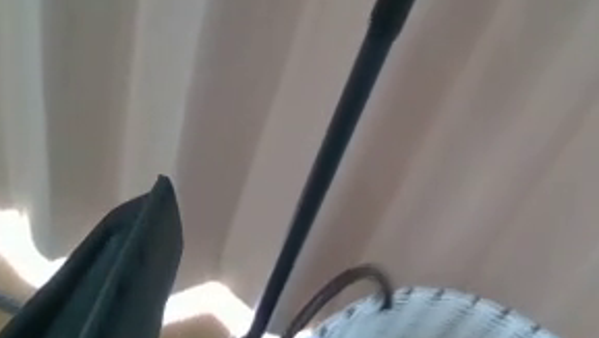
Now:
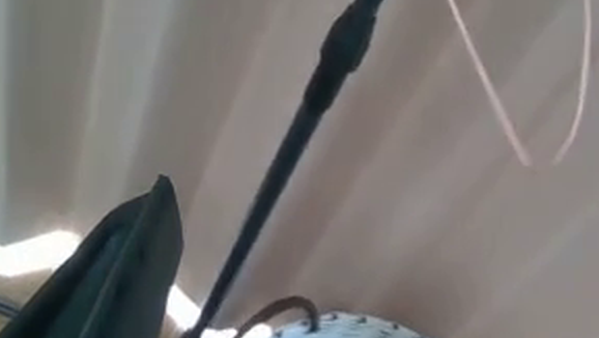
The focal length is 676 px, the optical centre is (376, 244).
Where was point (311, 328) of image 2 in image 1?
[384, 306]
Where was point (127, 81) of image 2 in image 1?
[168, 68]
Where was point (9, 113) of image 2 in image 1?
[49, 116]
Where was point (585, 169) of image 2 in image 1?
out of view
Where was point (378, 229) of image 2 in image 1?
[439, 211]
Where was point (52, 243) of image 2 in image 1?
hidden
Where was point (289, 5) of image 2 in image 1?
out of view
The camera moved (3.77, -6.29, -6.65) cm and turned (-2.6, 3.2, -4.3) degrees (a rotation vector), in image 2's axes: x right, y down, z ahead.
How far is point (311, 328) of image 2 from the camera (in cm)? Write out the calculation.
Match in image 1: (384, 306)
Lens distortion: small
Corrected for the turn = (384, 306) rotated by (2.6, -3.2, 4.3) degrees = (343, 274)
Shift in y = 274 - 328 = -54 px
Pixels from centre = 274 - 244 = 30 px
Depth = (focal length * move down - pixels from centre * move ahead) / shift = (676 * (-6.29) - 30 * (-6.65)) / (-54) = (-4252.04 - (-199.5)) / (-54) = -4052.54 / (-54) = 75.0 cm
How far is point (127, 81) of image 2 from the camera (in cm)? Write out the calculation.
Match in image 1: (168, 68)
Lens distortion: small
Corrected for the turn = (168, 68) rotated by (2.6, -3.2, 4.3) degrees = (138, 14)
Shift in y = 14 - 81 = -67 px
Pixels from centre = 14 - 244 = -230 px
Depth = (focal length * move down - pixels from centre * move ahead) / shift = (676 * (-6.29) - (-230) * (-6.65)) / (-67) = (-4252.04 - 1529.5) / (-67) = -5781.54 / (-67) = 86.3 cm
